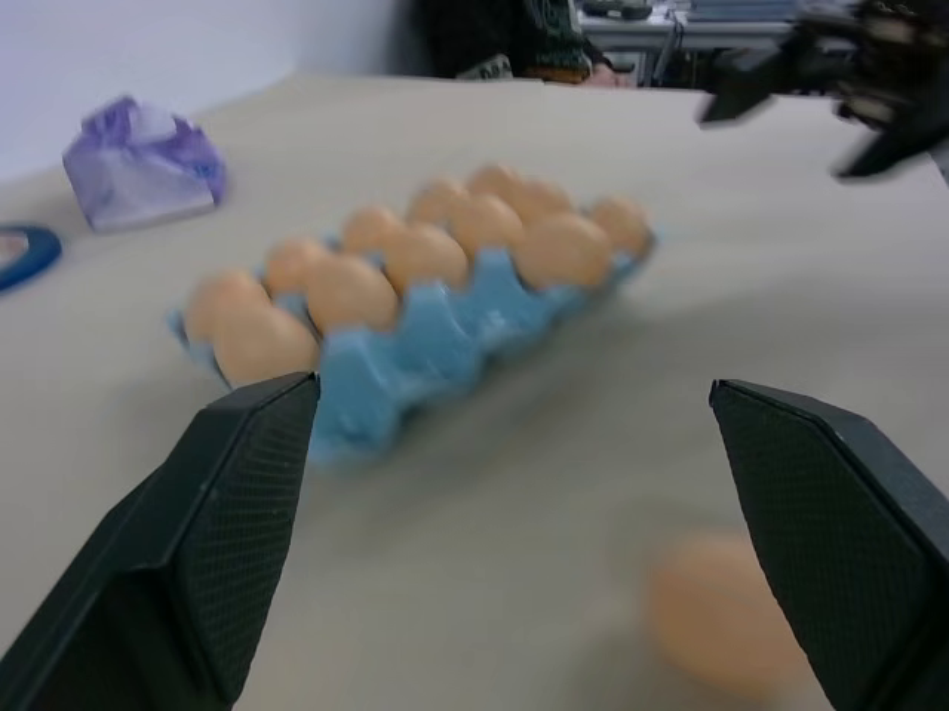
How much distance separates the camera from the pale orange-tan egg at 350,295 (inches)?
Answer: 9.7 in.
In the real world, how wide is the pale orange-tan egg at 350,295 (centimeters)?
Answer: 3.6 cm.
